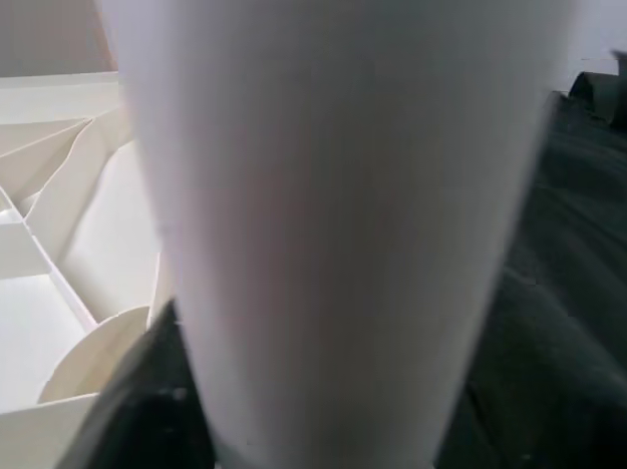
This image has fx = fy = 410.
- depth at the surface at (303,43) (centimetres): 4.4
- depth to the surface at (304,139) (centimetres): 4.6
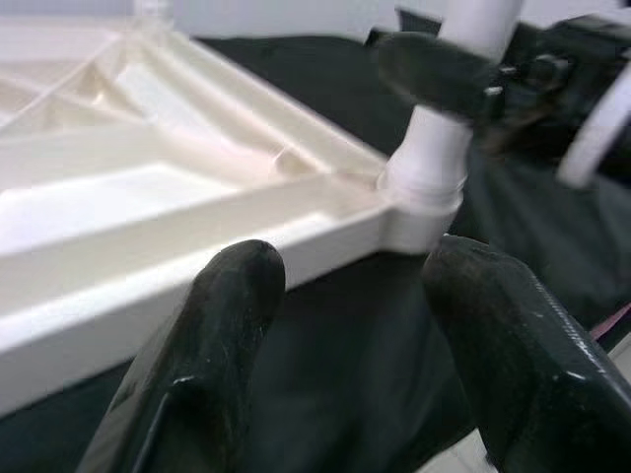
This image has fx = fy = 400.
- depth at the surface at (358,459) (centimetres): 16.8
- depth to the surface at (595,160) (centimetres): 15.0
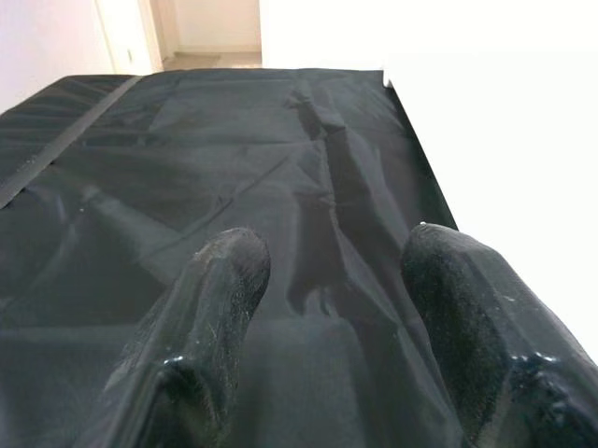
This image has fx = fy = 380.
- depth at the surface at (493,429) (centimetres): 6.1
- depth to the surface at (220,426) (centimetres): 6.5
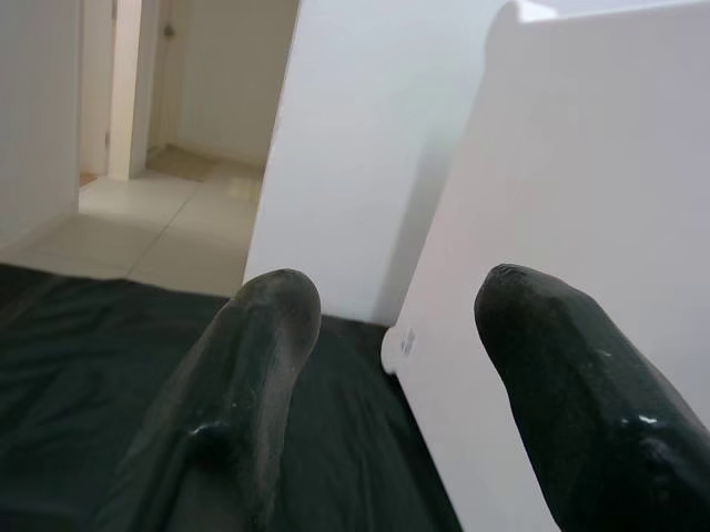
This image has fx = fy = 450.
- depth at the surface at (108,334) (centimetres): 45.6
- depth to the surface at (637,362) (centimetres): 6.3
